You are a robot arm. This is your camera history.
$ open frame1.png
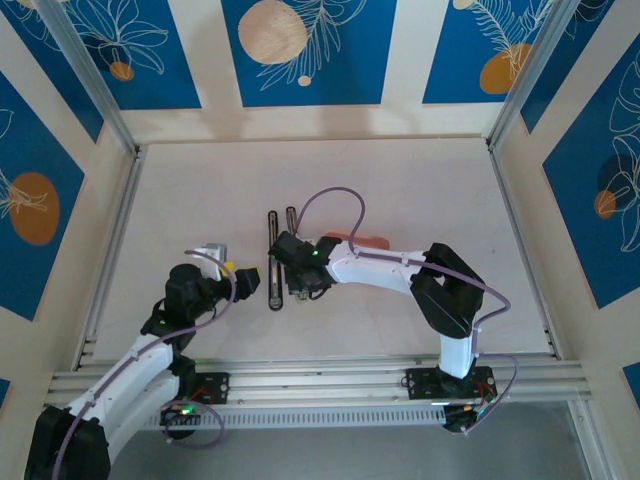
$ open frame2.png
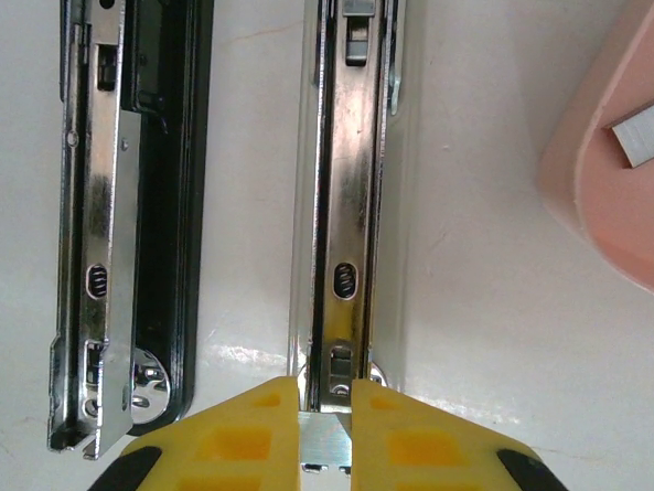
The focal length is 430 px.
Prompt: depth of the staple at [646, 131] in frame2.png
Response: 0.109 m

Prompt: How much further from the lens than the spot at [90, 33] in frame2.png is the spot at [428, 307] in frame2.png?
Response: 0.025 m

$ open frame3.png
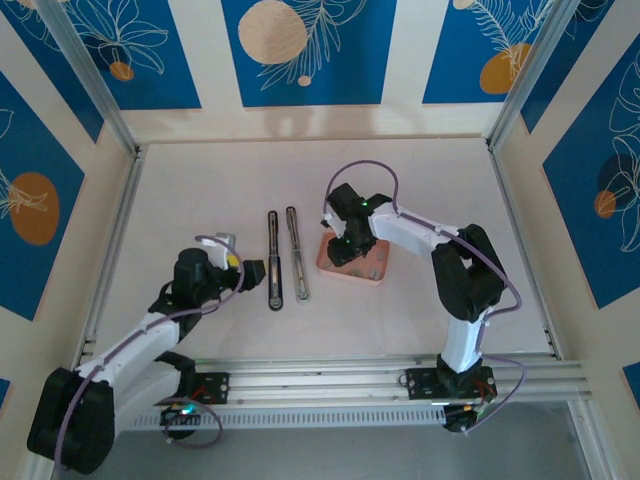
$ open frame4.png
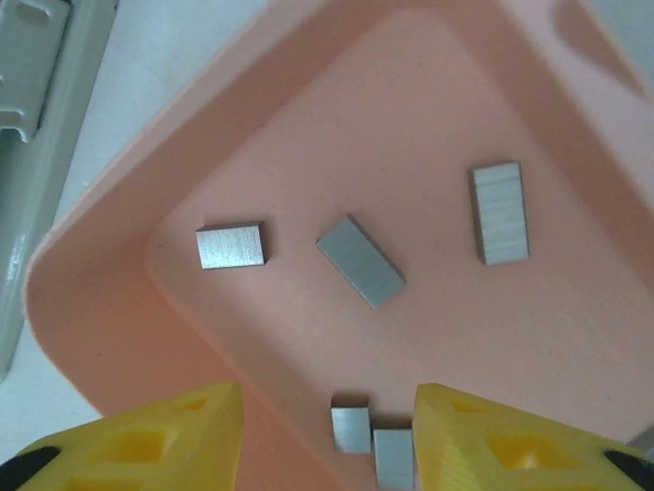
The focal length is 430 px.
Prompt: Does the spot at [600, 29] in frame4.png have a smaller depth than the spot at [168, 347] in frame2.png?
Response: yes

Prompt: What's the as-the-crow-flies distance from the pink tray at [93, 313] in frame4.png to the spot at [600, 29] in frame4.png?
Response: 0.129 m

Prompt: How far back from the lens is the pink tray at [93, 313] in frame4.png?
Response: 0.115 m

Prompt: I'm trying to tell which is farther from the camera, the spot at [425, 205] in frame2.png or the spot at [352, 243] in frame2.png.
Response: the spot at [425, 205] in frame2.png

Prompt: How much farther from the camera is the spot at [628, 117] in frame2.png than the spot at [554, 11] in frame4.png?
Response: 0.035 m

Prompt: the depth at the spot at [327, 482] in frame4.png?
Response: 0.150 m

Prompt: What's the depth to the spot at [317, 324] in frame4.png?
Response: 0.137 m

